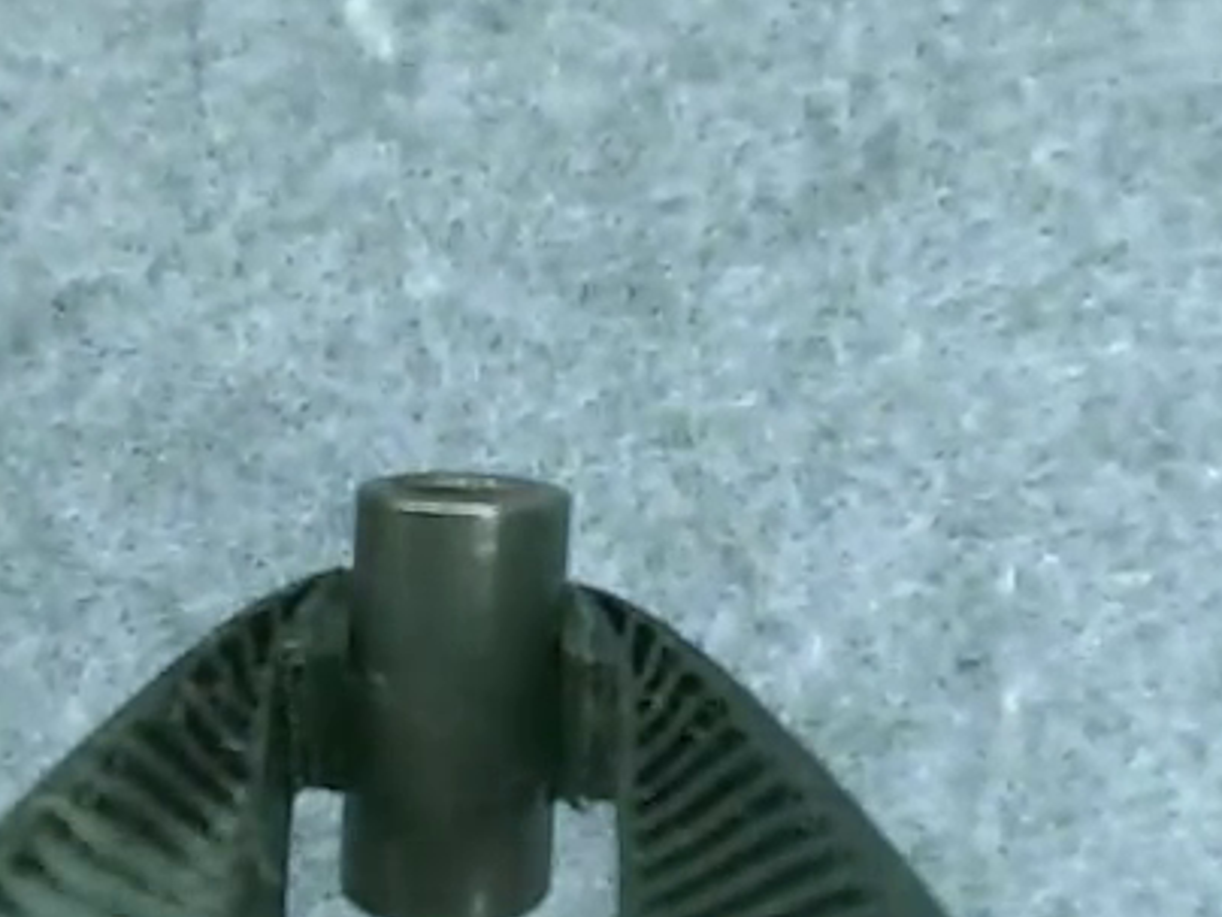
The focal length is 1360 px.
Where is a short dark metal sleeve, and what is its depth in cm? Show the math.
Pixel: (461, 552)
Endpoints: (359, 697), (558, 706)
Size in pixels = √((558 − 359)² + (706 − 697)²) = 199 px
Real size ≈ 1.7 cm
Distance = focal length × real size / size in pixels = 1360 × 1.7 / 199 = 11.6 cm
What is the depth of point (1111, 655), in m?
0.150
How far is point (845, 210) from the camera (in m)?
0.155
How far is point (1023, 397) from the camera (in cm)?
15.2
